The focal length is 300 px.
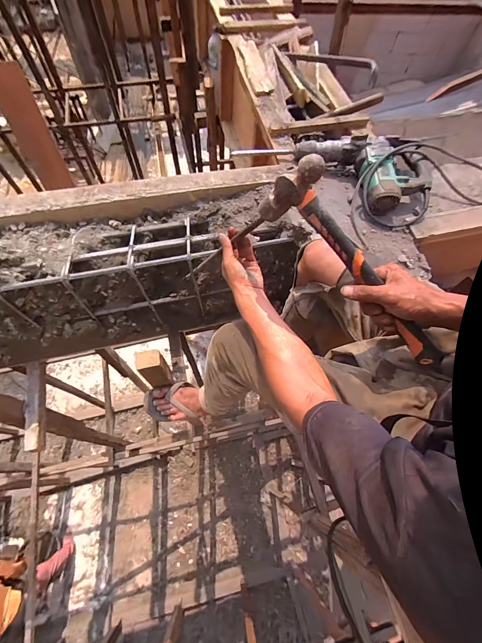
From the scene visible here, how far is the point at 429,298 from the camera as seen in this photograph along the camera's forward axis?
39.8 centimetres

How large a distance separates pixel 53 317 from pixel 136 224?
13.81 inches

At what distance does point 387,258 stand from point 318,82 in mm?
725

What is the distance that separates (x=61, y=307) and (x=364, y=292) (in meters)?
0.769

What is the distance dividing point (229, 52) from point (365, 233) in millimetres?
997

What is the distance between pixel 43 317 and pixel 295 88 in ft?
3.557

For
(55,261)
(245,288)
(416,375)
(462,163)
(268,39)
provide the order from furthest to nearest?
(268,39) → (462,163) → (55,261) → (245,288) → (416,375)

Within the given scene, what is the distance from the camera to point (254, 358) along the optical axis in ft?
1.752

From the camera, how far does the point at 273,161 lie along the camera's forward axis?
870 mm

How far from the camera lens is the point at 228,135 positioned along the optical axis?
1563 millimetres

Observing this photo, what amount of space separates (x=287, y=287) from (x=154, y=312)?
17.16 inches

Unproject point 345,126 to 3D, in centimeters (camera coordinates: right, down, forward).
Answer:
(33.4, -62.1, 94.2)

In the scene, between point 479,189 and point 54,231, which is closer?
point 54,231

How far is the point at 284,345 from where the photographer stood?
0.471 meters

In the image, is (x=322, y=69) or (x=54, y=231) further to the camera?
(x=322, y=69)

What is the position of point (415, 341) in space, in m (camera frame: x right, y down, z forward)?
(0.264, 0.031, 0.446)

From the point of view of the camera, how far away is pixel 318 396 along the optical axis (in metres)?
0.409

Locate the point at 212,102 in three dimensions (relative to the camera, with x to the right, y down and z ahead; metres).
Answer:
(-0.148, -1.156, 1.558)

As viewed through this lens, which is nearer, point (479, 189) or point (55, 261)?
point (55, 261)

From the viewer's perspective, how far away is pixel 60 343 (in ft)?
2.945

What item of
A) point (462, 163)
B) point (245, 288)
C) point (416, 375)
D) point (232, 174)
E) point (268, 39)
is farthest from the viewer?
point (268, 39)

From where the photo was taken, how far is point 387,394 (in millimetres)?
474

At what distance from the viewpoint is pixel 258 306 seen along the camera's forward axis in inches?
20.90
